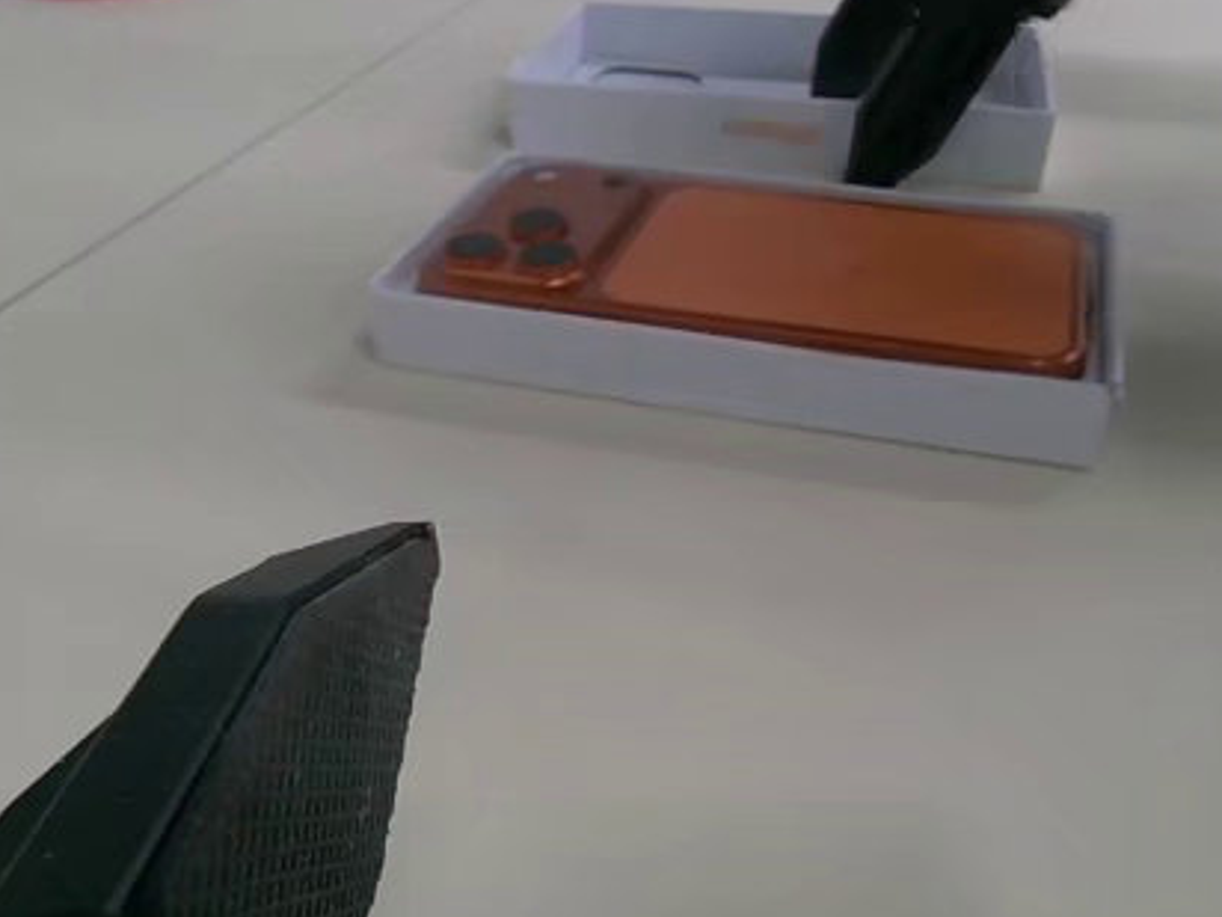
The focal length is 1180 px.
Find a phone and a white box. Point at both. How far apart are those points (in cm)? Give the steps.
Phone: pixel (837, 274), depth ≈ 27.6 cm
White box: pixel (725, 66), depth ≈ 42.9 cm
Difference across the image ≈ 10.5 cm
Depth difference = 42.9 − 27.6 = 15.3 cm
Straight-line distance = √(difference across the image² + depth difference²) = √(10.5² + 15.3²) = 18.6 cm
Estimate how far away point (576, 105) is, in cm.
37.6
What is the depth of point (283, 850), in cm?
7.0
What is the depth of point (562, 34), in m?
0.41
